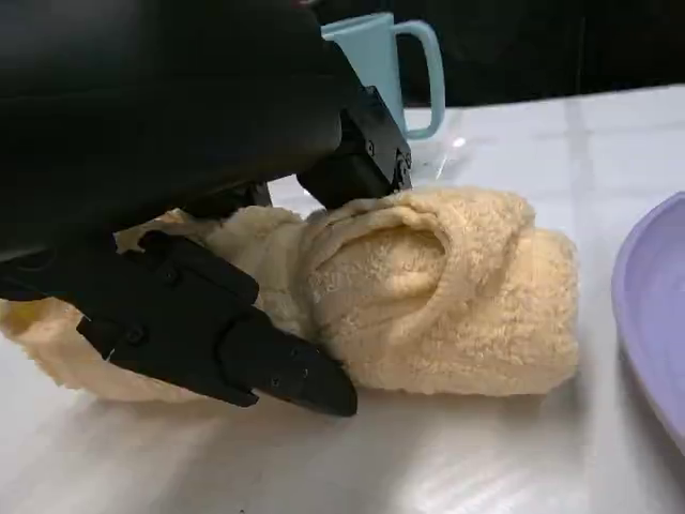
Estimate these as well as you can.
The spot at [391, 307] is at a depth of 4.4 inches.
As for the towel at [450, 295] and the spot at [153, 88], the farther away is the towel at [450, 295].
In this image, the depth of the spot at [473, 23] is roughly 27.7 inches.
From the viewpoint of this photo, the spot at [486, 488] is 4.3 inches away.
Of the spot at [473, 127] and the spot at [260, 91], the camera is closer to the spot at [260, 91].
The spot at [513, 456] lies at roughly 4.5 inches from the camera.
A straight line from the spot at [391, 307] to the spot at [260, 91] would be 2.5 inches long.
